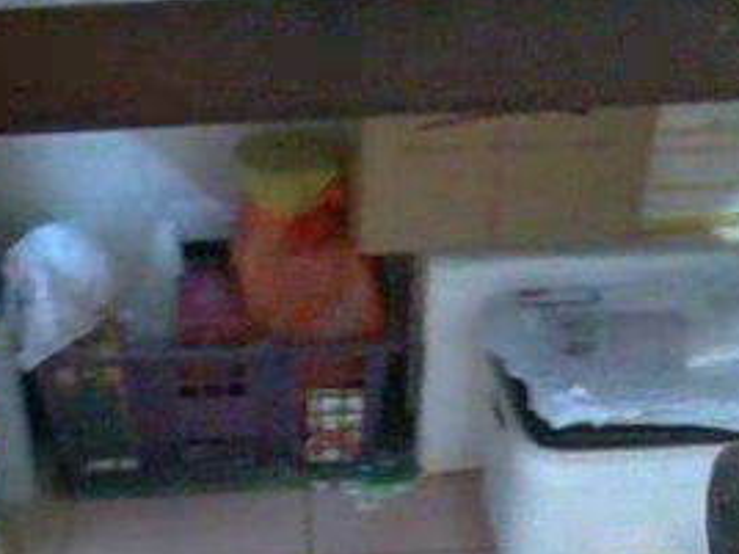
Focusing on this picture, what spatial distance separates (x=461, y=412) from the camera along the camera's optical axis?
49.97 inches

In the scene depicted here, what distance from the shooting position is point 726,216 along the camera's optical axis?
126.2 centimetres

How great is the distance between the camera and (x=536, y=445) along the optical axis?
102.9 cm

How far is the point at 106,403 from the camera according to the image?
1221 mm

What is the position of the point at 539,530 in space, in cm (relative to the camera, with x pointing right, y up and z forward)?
(16.6, -24.9, 109.0)

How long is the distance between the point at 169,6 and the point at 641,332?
26.01 inches

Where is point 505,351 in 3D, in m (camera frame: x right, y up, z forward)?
(0.131, -0.073, 1.090)

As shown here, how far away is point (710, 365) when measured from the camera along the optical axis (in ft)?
3.52

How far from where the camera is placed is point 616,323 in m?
1.12

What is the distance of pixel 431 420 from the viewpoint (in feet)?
4.16

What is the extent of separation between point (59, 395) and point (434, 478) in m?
0.45

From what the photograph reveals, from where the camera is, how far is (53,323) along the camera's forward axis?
1152 mm

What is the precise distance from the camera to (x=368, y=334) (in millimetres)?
1253

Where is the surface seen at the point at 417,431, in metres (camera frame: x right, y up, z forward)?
(0.056, -0.179, 1.287)
